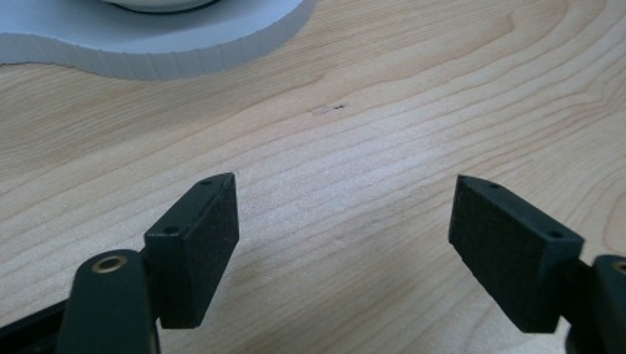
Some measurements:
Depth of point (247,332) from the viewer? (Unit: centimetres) 10.1
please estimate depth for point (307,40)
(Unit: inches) 6.7
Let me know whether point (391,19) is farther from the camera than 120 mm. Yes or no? Yes.
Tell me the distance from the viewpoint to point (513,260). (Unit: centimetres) 7.3
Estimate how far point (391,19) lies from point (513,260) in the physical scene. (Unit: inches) 6.2
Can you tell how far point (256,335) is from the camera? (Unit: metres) 0.101
